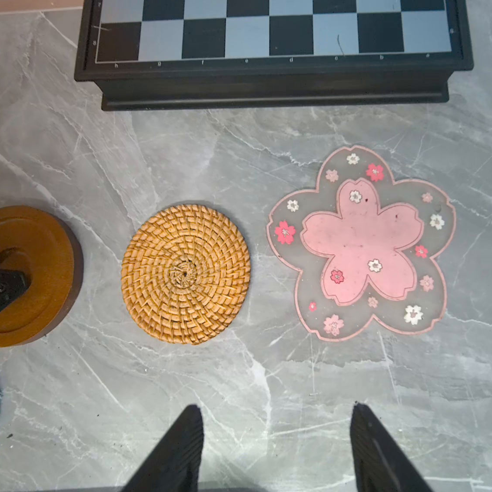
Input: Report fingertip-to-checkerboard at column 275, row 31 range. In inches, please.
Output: Around 10.3 inches.
